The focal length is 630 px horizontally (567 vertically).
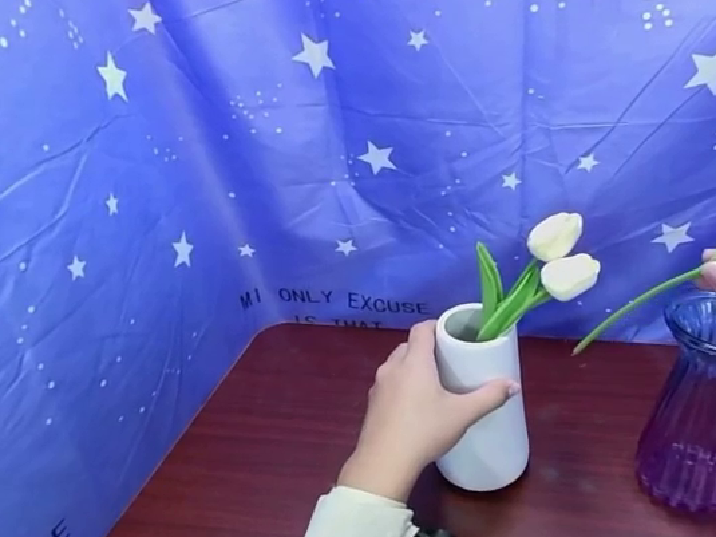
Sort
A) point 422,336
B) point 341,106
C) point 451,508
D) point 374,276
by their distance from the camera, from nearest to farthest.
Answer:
point 422,336
point 451,508
point 341,106
point 374,276

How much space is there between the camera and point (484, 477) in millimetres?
581

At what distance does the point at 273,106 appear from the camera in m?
0.693

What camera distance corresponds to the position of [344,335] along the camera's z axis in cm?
88.6

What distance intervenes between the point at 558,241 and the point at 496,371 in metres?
0.143

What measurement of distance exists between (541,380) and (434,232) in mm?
238

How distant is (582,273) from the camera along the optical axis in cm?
45.0

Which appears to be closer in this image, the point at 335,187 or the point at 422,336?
the point at 422,336

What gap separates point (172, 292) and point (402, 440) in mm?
358

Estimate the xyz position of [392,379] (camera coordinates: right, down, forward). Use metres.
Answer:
(0.028, 0.098, 0.504)

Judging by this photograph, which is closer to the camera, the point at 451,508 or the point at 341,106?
the point at 451,508

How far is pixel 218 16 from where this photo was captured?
642 millimetres

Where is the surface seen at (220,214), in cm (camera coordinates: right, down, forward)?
(-16.3, -7.2, 79.1)

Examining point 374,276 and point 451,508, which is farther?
point 374,276

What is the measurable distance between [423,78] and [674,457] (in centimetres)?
46.0

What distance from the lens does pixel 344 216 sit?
0.767 m

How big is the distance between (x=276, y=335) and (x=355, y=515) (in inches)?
19.02

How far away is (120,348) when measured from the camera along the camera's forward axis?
607mm

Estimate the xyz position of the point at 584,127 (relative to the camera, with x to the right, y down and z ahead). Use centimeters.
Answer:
(22.2, -15.5, 59.5)

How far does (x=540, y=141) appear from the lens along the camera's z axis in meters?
0.618

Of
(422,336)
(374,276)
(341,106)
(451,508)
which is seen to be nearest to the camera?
(422,336)

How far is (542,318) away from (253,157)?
408mm

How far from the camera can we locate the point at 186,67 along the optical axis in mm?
676
